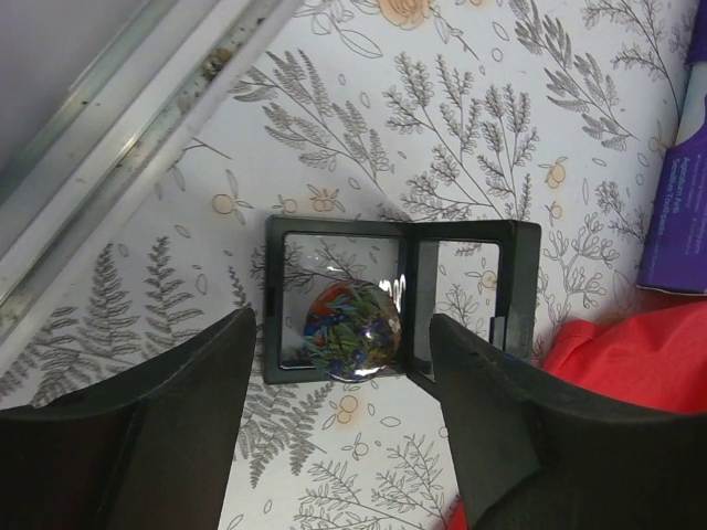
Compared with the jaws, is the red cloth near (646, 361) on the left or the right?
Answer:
Right, I think.
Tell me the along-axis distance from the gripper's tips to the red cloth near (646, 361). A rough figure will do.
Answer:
About 3 cm along the axis.
